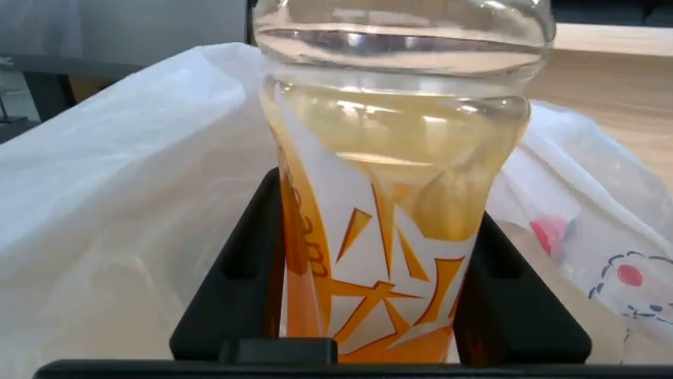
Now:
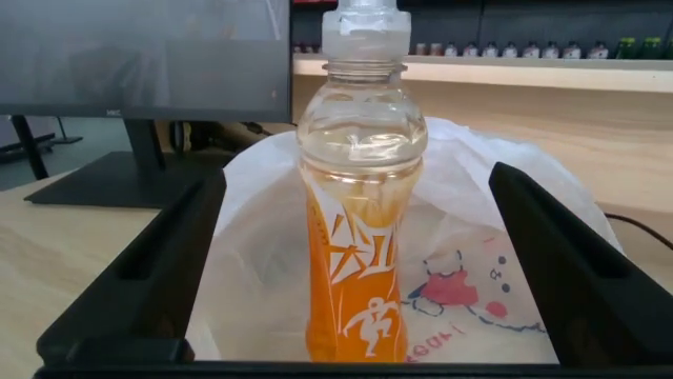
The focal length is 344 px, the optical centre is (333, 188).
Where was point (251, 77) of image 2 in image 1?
[198, 23]
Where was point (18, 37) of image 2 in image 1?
out of view
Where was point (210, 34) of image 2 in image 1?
out of view
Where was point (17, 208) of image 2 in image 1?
out of view
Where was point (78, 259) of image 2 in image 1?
out of view
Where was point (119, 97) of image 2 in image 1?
[10, 38]
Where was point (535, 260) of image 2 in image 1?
on the gripper
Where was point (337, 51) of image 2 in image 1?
out of view
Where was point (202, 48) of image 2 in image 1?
out of view
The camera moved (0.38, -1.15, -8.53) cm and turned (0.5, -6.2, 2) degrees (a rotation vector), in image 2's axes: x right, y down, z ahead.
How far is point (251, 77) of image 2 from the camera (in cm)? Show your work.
Same point in image 1: (198, 23)
Lens distortion: small
Corrected for the turn = (198, 23) rotated by (-0.5, 6.2, -2) degrees = (234, 37)
Parallax in y = 37 - 77 = -40 px
Pixels from centre = 37 - 188 = -151 px
Depth = (focal length * move down - pixels from centre * move ahead) / parallax = (344 * (-1.15) - (-151) * (-8.53)) / (-40) = (-395.6 - 1288.03) / (-40) = -1683.63 / (-40) = 42.1 cm
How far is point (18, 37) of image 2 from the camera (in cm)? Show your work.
Same point in image 1: out of view, so can't triangulate
Depth by eye ~ 42.9 cm
